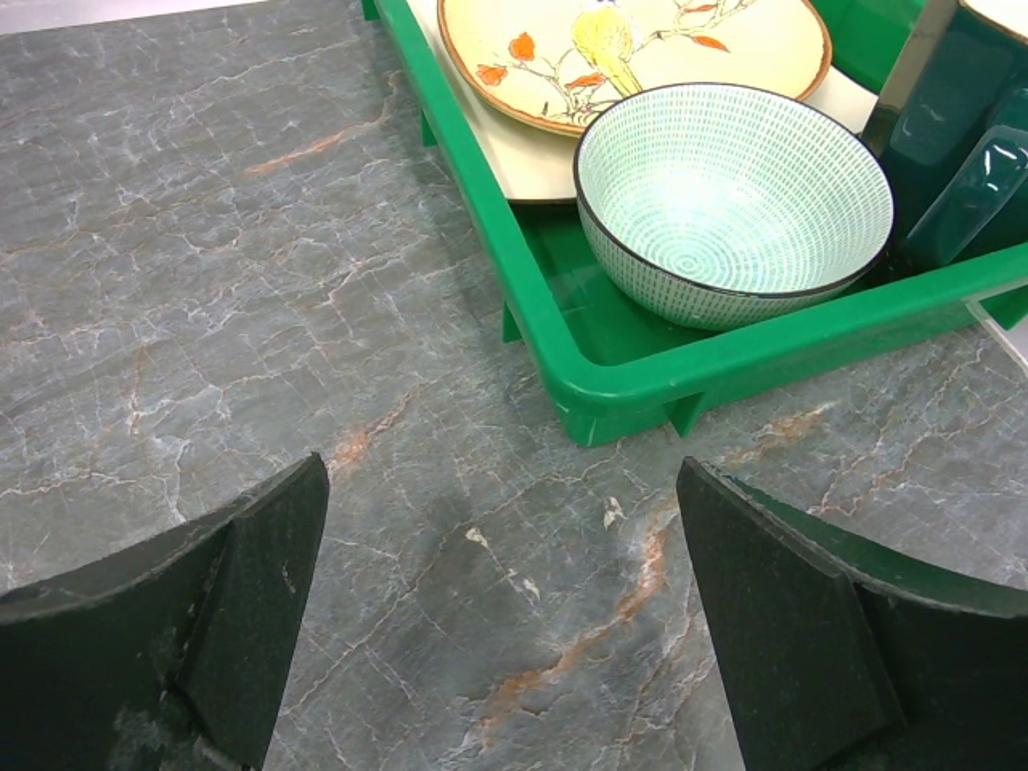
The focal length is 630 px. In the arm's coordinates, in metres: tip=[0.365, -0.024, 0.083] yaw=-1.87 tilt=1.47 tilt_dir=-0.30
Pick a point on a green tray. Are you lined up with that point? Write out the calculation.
Green tray: pixel (622, 373)
Spot straight below the gripper: (503, 571)
Offset right in the picture ≈ 0.033 m
Offset up in the picture ≈ 0.035 m
Picture right, in the arm's axes = (cos(yaw), sin(yaw)) = (cos(-1.87), sin(-1.87)) = (-0.295, -0.956)
Picture up, in the arm's axes = (-sin(yaw), cos(yaw)) = (0.956, -0.295)
Move = offset right × picture right + offset up × picture up = 0.033 × (-0.295, -0.956) + 0.035 × (0.956, -0.295) = (0.024, -0.042) m
Target = tip + move = (0.365, -0.024) + (0.024, -0.042) = (0.389, -0.066) m
Length of the move = √(0.024² + (-0.042)²) = 0.048 m
Lined up (within 0.02 m)? 0.048 ≥ 0.02, so no
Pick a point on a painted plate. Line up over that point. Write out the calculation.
Painted plate: pixel (551, 63)
Spot straight below the gripper: (503, 571)
Offset right in the picture ≈ 0.026 m
Offset up in the picture ≈ 0.253 m
Picture right, in the arm's axes = (cos(yaw), sin(yaw)) = (cos(-1.87), sin(-1.87)) = (-0.295, -0.956)
Picture up, in the arm's axes = (-sin(yaw), cos(yaw)) = (0.956, -0.295)
Move = offset right × picture right + offset up × picture up = 0.026 × (-0.295, -0.956) + 0.253 × (0.956, -0.295) = (0.234, -0.099) m
Target = tip + move = (0.365, -0.024) + (0.234, -0.099) = (0.599, -0.123) m
Length of the move = √(0.234² + (-0.099)²) = 0.254 m
Lined up to begin with (within 0.02 m)? 0.254 ≥ 0.02, so no
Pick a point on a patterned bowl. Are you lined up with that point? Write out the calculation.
Patterned bowl: pixel (733, 208)
Spot straight below the gripper: (503, 571)
Offset right in the picture ≈ 0.095 m
Offset up in the picture ≈ 0.140 m
Picture right, in the arm's axes = (cos(yaw), sin(yaw)) = (cos(-1.87), sin(-1.87)) = (-0.295, -0.956)
Picture up, in the arm's axes = (-sin(yaw), cos(yaw)) = (0.956, -0.295)
Move = offset right × picture right + offset up × picture up = 0.095 × (-0.295, -0.956) + 0.140 × (0.956, -0.295) = (0.106, -0.132) m
Target = tip + move = (0.365, -0.024) + (0.106, -0.132) = (0.471, -0.156) m
Length of the move = √(0.106² + (-0.132)²) = 0.169 m
Lined up (within 0.02 m)? 0.169 ≥ 0.02, so no
